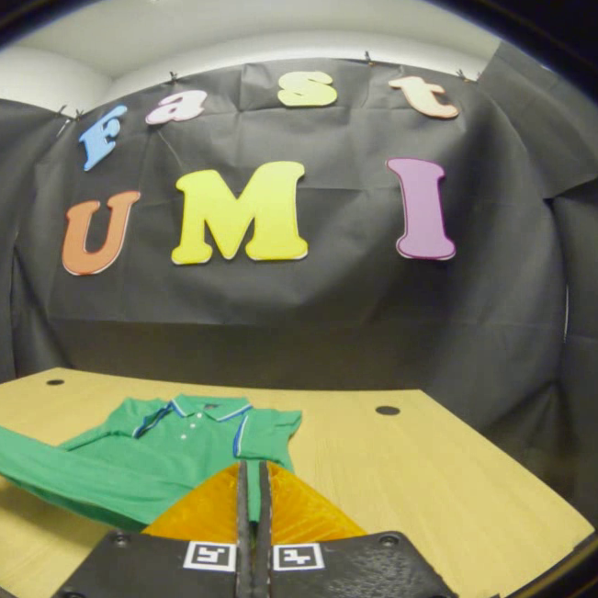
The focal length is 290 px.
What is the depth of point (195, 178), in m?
0.70
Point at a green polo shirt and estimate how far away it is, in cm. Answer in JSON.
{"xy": [131, 459], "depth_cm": 37.8}
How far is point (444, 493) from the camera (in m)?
0.27
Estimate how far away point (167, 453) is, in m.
0.40
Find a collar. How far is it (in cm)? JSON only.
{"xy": [221, 409], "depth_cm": 57.5}
